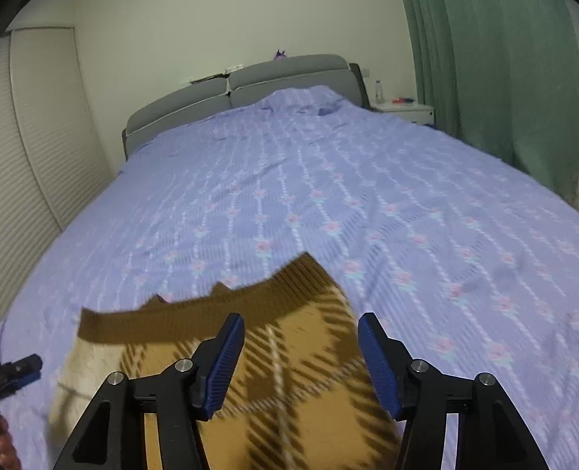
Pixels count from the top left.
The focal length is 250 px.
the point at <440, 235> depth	11.4 in
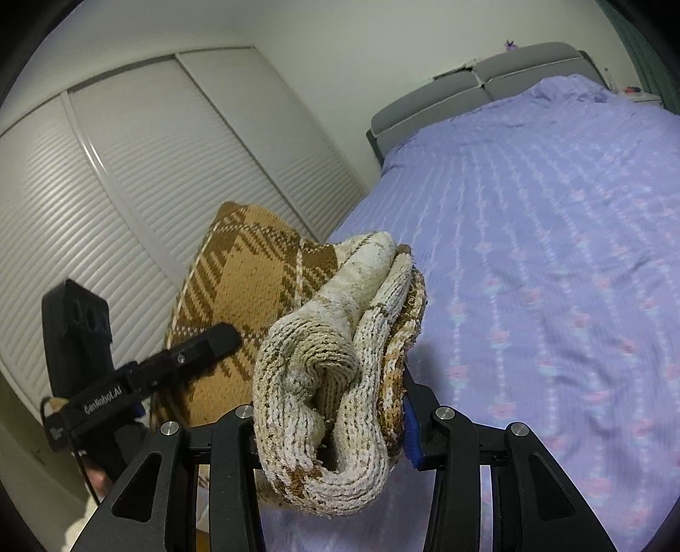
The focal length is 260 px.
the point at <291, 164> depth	65.8 in
